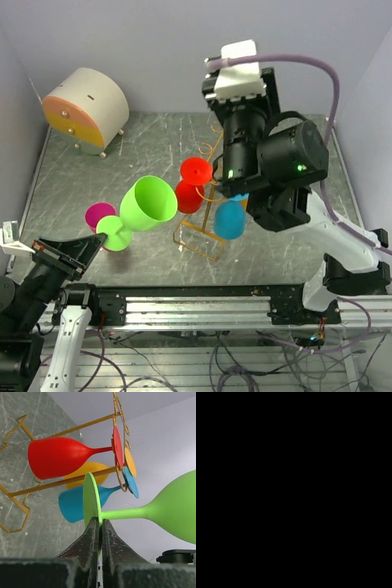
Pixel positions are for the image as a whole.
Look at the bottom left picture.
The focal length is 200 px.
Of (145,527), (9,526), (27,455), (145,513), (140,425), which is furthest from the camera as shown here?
(140,425)

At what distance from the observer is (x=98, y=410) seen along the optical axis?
103.2cm

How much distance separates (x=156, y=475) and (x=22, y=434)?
1.990 ft

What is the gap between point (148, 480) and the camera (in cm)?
95.7

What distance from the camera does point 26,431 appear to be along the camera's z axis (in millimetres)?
691

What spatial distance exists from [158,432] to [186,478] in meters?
0.90

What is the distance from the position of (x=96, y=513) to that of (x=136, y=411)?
3.315 feet

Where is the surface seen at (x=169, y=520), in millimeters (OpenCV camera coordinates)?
(64, 27, 176)

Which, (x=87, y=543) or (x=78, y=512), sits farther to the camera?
(x=78, y=512)

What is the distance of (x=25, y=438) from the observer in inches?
26.94

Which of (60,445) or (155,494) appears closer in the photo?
(60,445)

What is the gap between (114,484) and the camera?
1.02 m

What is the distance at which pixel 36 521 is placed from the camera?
63.0 cm

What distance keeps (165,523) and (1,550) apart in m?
0.44

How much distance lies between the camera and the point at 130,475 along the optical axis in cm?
45.9

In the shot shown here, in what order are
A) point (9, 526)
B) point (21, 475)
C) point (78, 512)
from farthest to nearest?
point (21, 475)
point (9, 526)
point (78, 512)

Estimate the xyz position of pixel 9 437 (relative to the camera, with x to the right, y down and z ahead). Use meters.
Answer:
(-0.267, -0.158, 0.617)

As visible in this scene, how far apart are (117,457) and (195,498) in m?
0.20

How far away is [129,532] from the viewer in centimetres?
92.5

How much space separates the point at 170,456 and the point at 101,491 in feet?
2.06

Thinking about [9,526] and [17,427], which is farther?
[17,427]

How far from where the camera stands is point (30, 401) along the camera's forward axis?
0.76 metres

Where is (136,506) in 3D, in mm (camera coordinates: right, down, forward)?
(185, 78, 945)
